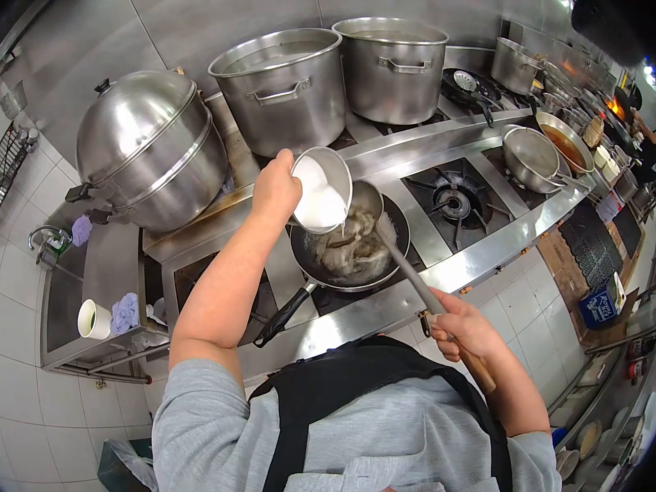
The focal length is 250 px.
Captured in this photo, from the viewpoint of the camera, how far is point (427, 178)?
783 millimetres

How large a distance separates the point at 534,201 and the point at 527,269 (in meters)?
0.940

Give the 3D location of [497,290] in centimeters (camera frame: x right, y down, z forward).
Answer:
(106.2, 26.0, 130.0)

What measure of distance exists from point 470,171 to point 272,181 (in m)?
0.754

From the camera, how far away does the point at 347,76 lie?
2.217ft

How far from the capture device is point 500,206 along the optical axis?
68.7cm

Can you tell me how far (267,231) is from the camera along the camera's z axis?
33.6 centimetres

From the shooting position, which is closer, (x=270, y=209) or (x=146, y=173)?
(x=270, y=209)

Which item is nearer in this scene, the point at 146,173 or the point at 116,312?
the point at 146,173

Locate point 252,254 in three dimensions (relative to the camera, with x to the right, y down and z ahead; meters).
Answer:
(-0.099, 0.011, 0.323)

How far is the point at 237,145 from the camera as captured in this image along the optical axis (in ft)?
2.619

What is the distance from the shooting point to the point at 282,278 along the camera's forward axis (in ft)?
2.187

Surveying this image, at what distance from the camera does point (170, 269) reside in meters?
0.713

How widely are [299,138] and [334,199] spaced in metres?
0.305

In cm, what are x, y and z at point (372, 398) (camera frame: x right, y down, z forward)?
(4.6, 14.9, 21.3)

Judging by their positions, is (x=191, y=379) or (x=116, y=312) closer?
(x=191, y=379)

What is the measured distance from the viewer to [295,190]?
367 millimetres

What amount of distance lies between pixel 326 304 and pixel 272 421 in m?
0.431

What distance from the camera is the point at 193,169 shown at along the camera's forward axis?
57.2 centimetres

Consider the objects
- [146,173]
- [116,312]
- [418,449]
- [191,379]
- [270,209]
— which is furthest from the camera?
[116,312]

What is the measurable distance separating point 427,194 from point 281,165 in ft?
1.808

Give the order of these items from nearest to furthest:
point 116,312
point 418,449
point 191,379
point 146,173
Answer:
point 418,449 < point 191,379 < point 146,173 < point 116,312

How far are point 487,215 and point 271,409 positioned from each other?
0.802 metres
